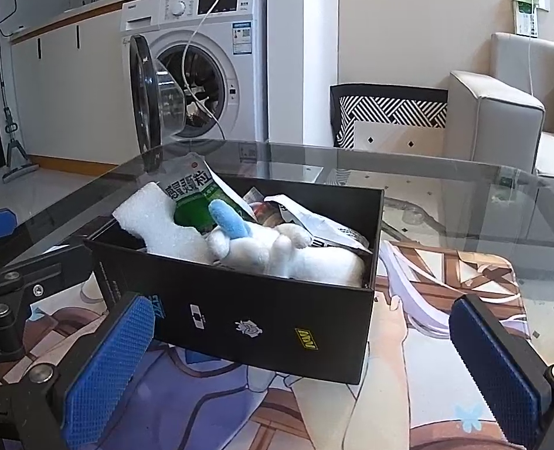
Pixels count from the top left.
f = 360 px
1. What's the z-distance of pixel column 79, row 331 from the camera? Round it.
9 inches
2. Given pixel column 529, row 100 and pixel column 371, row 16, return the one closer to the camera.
Pixel column 529, row 100
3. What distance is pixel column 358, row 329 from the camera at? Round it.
7 inches
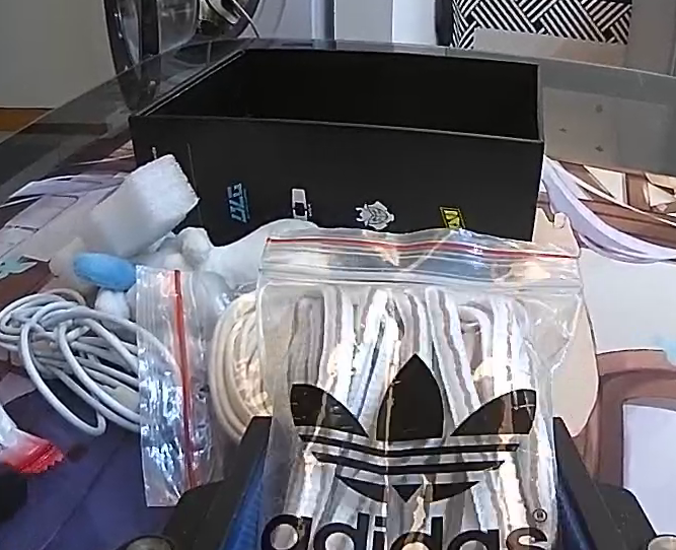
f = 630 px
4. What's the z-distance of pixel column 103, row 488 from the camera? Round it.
7 inches
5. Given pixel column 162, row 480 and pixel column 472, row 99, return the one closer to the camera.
Pixel column 162, row 480
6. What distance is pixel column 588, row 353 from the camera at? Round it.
9 inches
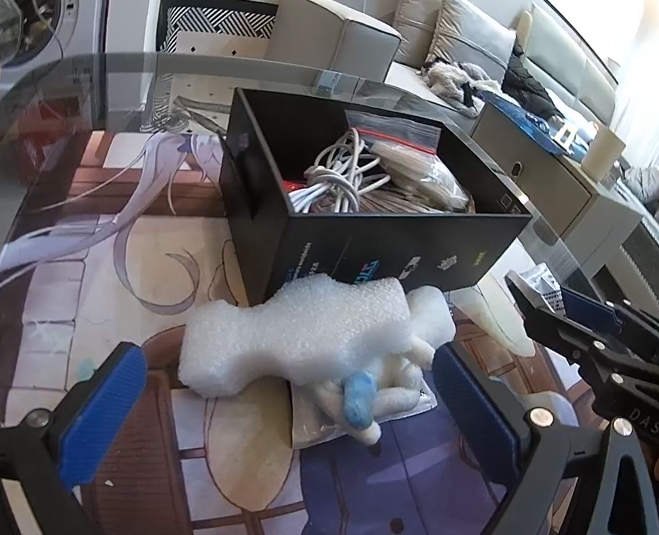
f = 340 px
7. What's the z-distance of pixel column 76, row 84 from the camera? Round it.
11 inches
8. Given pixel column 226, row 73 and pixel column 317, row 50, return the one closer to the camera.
Pixel column 226, row 73
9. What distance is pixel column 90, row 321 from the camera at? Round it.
5 inches
